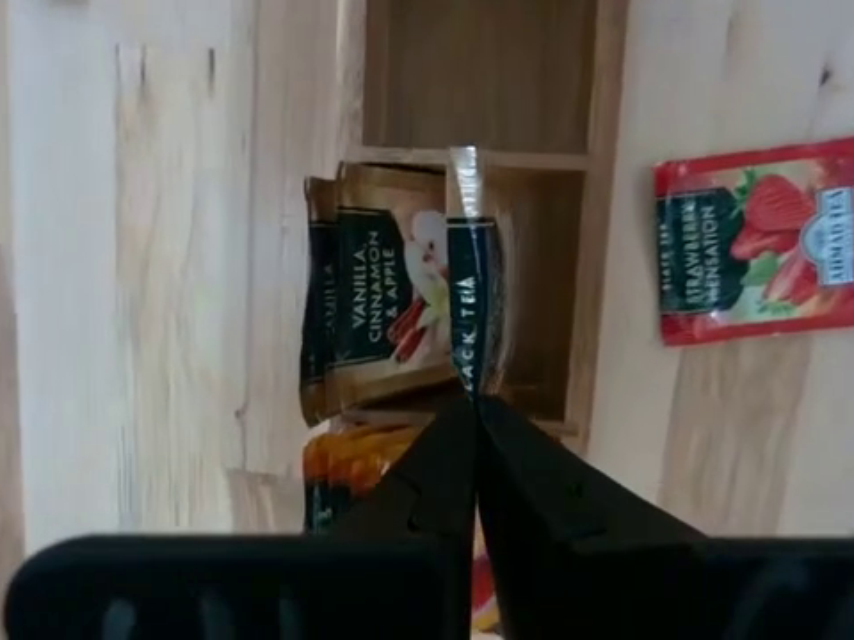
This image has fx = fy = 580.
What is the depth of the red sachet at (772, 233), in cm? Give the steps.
Real size ≈ 6.3 cm
Opposite edges: (763, 152), (783, 331)
Size in the image = √((783 - 763)² + (331 - 152)²) = 180 px
Distance = focal length · real size / size in the image = 580 · 6.3 / 180 = 20.3 cm
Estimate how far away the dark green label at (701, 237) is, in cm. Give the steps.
Real size ≈ 4.2 cm
Opposite edges: (699, 193), (706, 312)
Size in the image = √((706 - 699)² + (312 - 193)²) = 119 px
Distance = focal length · real size / size in the image = 580 · 4.2 / 119 = 20.5 cm
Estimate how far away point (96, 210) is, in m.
0.22
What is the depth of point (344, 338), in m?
0.16
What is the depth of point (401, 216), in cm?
16.3
